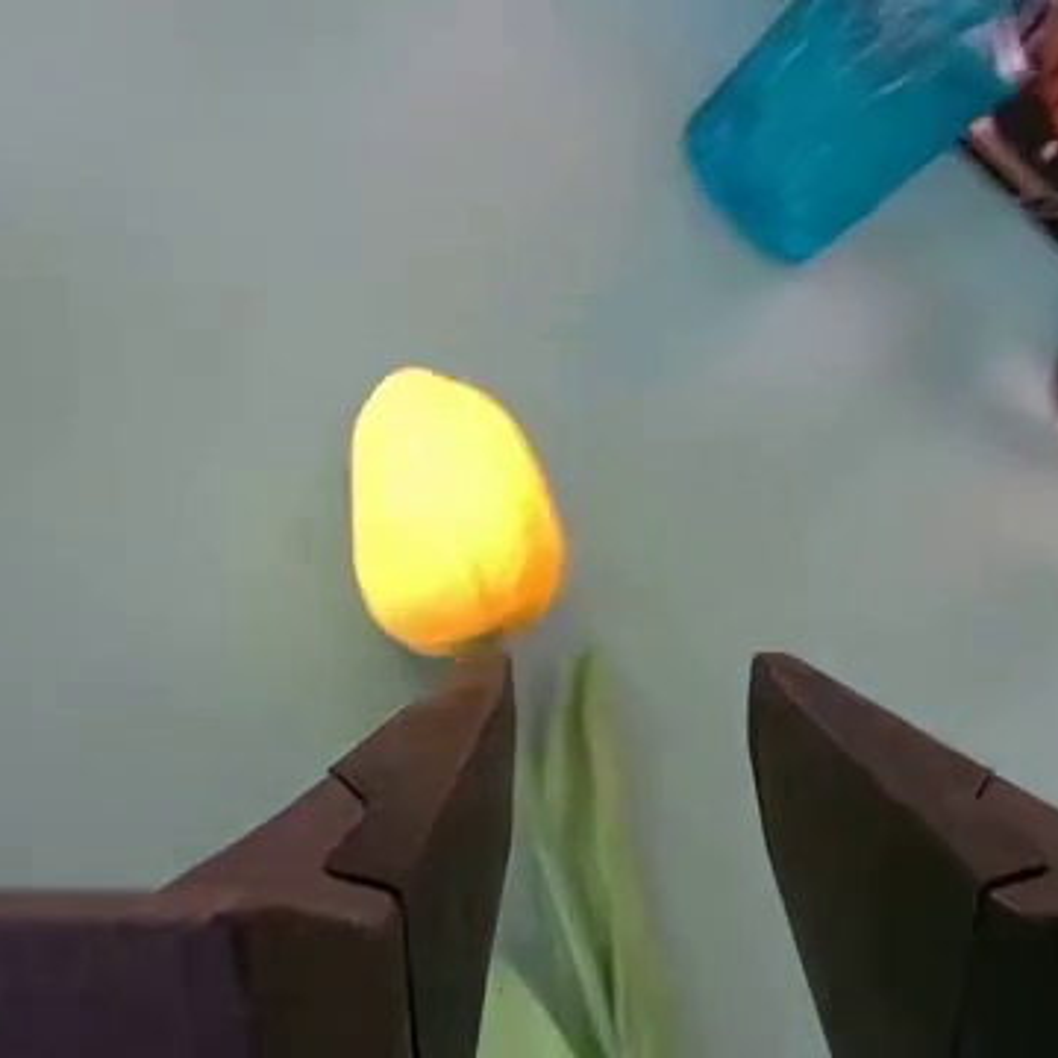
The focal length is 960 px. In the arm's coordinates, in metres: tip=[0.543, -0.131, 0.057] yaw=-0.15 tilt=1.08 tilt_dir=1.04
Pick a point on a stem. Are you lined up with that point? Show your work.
Stem: pixel (568, 853)
Going straight down, the gripper lands at: (413, 834)
Offset right in the image ≈ 0.028 m
Offset up in the image ≈ 0.001 m
Image right, in the arm's axes = (cos(yaw), sin(yaw)) = (cos(-0.15), sin(-0.15)) = (0.989, -0.149)
Image up, in the arm's axes = (-sin(yaw), cos(yaw)) = (0.149, 0.989)
Move = offset right × image right + offset up × image up = 0.028 × (0.989, -0.149) + 0.001 × (0.149, 0.989) = (0.028, -0.003) m
Target = tip + move = (0.543, -0.131) + (0.028, -0.003) = (0.571, -0.134) m
Length of the move = √(0.028² + (-0.003)²) = 0.028 m
Lined up (within 0.02 m)? 0.028 ≥ 0.02, so no
